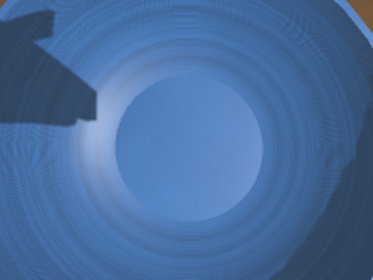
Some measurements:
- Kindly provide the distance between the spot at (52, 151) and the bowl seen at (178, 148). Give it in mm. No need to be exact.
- Approximately 65 millimetres.
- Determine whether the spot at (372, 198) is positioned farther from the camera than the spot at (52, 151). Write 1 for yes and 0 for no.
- 0
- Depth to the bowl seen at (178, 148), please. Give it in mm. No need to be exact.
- Estimated at 292 millimetres.
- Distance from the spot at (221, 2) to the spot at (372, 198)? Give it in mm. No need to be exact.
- approx 117 millimetres
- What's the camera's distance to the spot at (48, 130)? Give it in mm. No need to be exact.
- It's about 279 millimetres away.
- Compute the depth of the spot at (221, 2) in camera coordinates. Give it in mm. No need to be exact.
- That's 258 millimetres.
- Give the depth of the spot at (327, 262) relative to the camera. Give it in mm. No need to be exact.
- It's 257 millimetres away.
